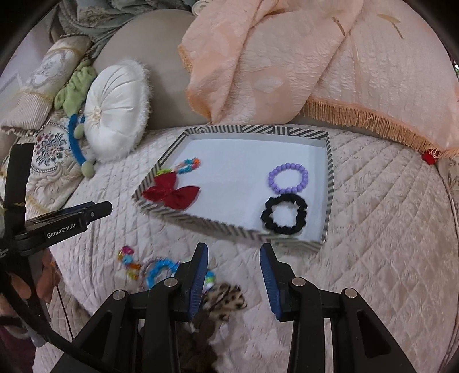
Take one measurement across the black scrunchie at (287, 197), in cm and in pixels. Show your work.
Real size ~ 6.1 cm
Opposite edges: (262, 212), (306, 215)
Size in pixels = sqrt((306 - 262)**2 + (215 - 212)**2) = 44 px
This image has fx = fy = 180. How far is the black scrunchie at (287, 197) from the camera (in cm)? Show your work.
Depth = focal length * real size / size in pixels = 180 * 6.1 / 44 = 25.0 cm
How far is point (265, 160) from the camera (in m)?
0.318
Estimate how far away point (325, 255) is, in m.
0.195
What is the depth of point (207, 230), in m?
0.261
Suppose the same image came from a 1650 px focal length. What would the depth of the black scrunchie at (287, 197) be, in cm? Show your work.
Depth = focal length * real size / size in pixels = 1650 * 6.1 / 44 = 228.8 cm
